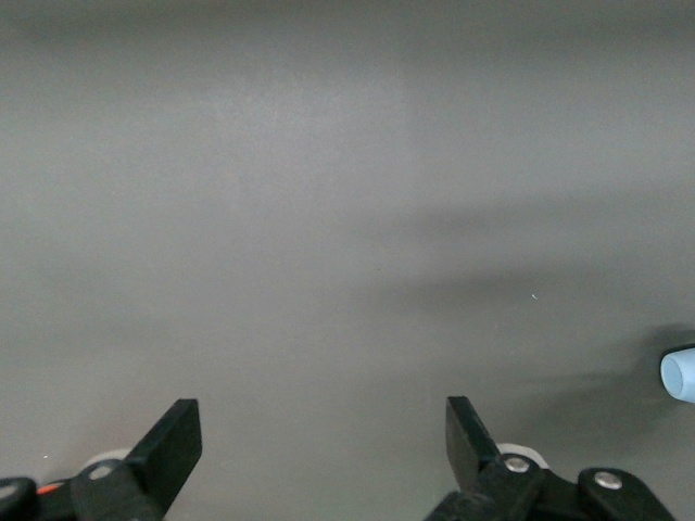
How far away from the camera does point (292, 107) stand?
46.8 centimetres

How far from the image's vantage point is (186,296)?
0.536m

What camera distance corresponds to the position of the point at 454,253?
19.75 inches

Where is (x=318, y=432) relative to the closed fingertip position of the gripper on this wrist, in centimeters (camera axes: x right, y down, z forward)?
(-3.4, 16.9, 41.6)

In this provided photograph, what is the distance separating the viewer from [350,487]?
1.978 feet

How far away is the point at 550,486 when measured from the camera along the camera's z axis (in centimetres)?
10.2

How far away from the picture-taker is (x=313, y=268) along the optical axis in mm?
516

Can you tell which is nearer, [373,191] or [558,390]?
[373,191]

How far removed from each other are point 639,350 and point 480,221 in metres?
0.264

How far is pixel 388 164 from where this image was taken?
0.479 metres

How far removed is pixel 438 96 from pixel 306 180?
0.566ft

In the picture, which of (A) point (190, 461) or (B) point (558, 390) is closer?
(A) point (190, 461)

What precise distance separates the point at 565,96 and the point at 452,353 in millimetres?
324

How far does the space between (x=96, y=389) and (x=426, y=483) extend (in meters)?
0.482

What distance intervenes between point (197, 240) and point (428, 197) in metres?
0.284

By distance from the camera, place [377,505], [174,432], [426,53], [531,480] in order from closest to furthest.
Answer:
[531,480], [174,432], [426,53], [377,505]

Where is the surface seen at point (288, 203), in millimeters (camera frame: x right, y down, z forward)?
(-74, -73, 497)

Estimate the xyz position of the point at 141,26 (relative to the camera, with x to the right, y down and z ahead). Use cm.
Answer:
(-22.7, -26.0, 45.3)

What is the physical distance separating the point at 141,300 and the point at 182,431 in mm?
458

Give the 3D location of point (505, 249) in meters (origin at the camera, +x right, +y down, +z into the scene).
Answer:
(0.183, -0.019, 0.497)

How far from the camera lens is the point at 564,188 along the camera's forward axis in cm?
47.5

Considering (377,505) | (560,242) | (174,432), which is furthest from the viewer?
(377,505)

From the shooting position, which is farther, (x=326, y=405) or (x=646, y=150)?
(x=326, y=405)

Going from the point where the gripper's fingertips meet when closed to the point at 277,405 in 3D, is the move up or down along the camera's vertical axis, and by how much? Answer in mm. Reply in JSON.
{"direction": "down", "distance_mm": 129}

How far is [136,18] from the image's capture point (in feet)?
1.480

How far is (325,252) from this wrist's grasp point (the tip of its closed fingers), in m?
0.355

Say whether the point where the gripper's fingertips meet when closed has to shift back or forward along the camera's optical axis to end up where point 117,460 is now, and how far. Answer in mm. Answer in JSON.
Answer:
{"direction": "back", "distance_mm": 51}
